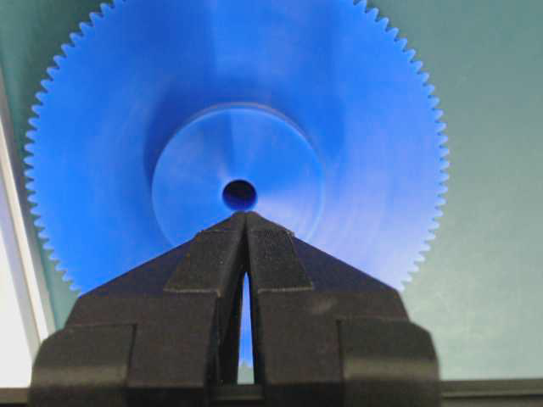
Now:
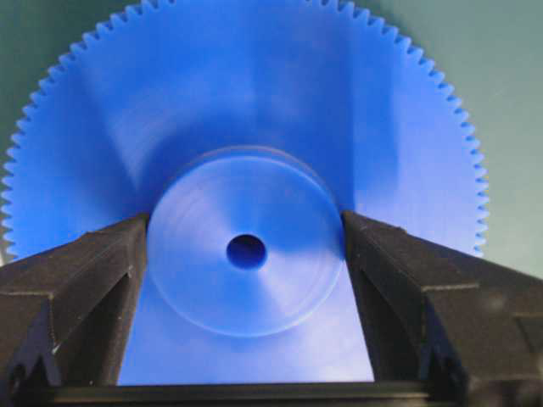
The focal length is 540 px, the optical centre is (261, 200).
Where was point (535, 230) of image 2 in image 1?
[504, 198]
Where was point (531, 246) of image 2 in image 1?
[501, 214]
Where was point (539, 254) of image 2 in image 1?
[509, 222]
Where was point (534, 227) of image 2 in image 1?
[503, 196]
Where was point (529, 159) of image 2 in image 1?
[493, 130]
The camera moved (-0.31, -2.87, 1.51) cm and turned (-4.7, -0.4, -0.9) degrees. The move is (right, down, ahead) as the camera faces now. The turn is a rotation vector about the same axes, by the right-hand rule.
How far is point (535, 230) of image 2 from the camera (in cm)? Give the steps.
Same point in image 1: (504, 198)
Lens distortion: small
Corrected for the turn = (504, 198) rotated by (4.7, 0.4, 0.9) degrees = (510, 157)
Disparity in y = 157 - 230 = -73 px
Pixels from centre = 157 - 200 = -43 px
Depth = (focal length * move down - pixels from centre * move ahead) / disparity = (540 * (-2.87) - (-43) * 1.51) / (-73) = (-1549.8 - (-64.93)) / (-73) = -1484.87 / (-73) = 20.3 cm
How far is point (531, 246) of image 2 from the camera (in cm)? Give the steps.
Same point in image 1: (501, 214)
Lens distortion: small
Corrected for the turn = (501, 214) rotated by (4.7, 0.4, 0.9) degrees = (506, 173)
Disparity in y = 173 - 246 = -73 px
Pixels from centre = 173 - 200 = -27 px
Depth = (focal length * move down - pixels from centre * move ahead) / disparity = (540 * (-2.87) - (-27) * 1.51) / (-73) = (-1549.8 - (-40.77)) / (-73) = -1509.03 / (-73) = 20.7 cm
